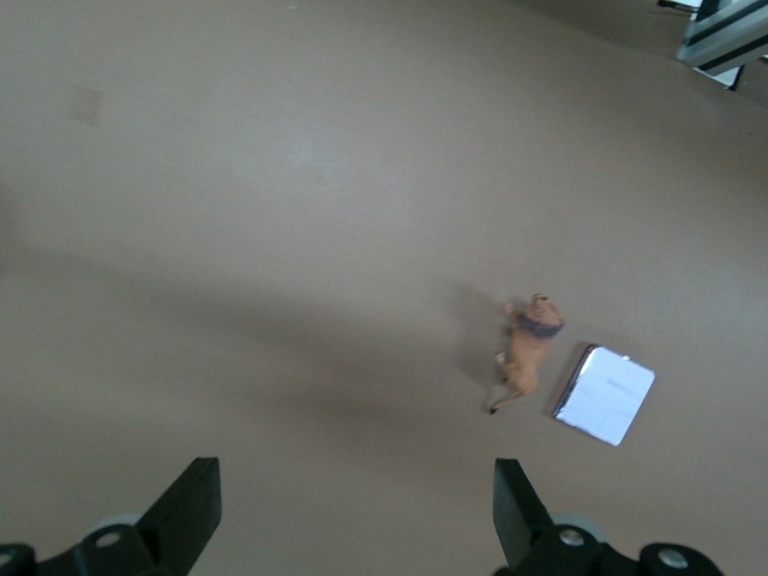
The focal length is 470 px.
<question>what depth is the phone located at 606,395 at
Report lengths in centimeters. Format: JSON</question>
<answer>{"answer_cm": 46.7}</answer>
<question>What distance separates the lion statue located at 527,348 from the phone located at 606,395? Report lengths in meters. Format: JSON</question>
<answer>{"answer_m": 0.122}</answer>
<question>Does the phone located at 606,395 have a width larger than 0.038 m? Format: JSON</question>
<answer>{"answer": true}</answer>
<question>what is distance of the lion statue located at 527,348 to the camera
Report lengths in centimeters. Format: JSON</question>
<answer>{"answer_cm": 41.6}</answer>
